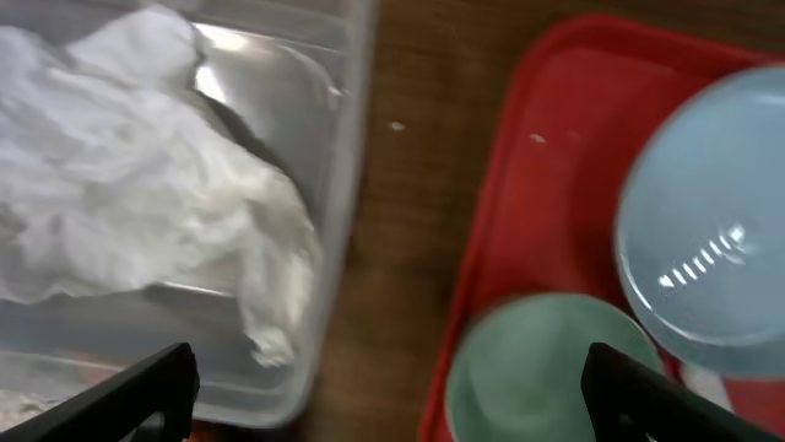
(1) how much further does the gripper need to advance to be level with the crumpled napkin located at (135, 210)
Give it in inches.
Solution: 5.4 in.
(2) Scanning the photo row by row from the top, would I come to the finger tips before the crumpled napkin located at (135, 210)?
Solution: No.
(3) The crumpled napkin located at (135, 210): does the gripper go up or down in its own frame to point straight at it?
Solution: Down.
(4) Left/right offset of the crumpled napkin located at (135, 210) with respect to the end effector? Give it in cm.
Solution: Left by 14.8 cm.
